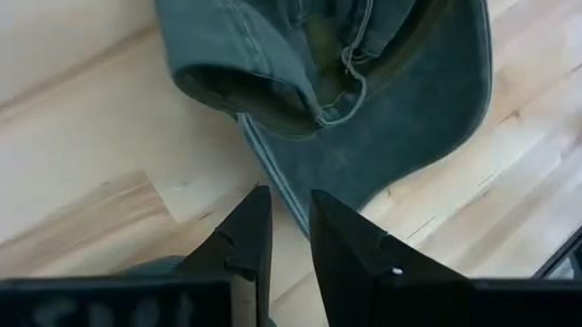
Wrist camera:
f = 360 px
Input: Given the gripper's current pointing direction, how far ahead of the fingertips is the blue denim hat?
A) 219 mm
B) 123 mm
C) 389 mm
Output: B)
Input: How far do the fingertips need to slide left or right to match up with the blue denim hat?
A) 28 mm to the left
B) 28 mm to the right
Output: B)
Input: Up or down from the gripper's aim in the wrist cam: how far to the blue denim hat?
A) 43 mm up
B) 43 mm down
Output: A)
